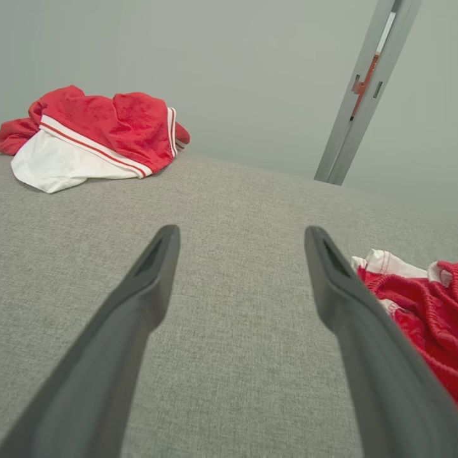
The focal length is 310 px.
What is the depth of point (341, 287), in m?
0.078
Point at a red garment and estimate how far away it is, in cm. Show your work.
Position in the image: (129, 123)
Endpoints: (29, 116), (187, 143)
Size in pixels = sqrt((187 - 29)**2 + (143 - 116)**2) = 160 px
Physical size ~ 22.5 cm
Depth = focal length * physical size / size in pixels = 310 * 22.5 / 160 = 43.6 cm
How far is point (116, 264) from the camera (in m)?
0.250
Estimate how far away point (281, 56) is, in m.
0.653
